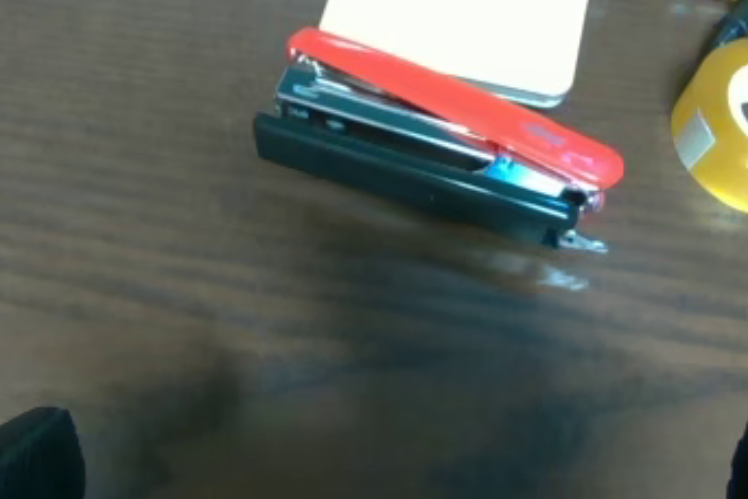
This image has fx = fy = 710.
I'm about to grab the stapler located at (388, 128). How wide is it (cm)? No need to be exact. Say it as you would aloud. Answer: Four centimetres
How long is the stapler located at (388, 128) from one end to the other (cm)? No need to be exact. Say it as you would aloud. Answer: Ten centimetres
how far away is the stapler located at (388, 128) from the camera in this shot
Report lengths in cm. No need to be exact. Say it as you would aloud. Answer: Twenty centimetres
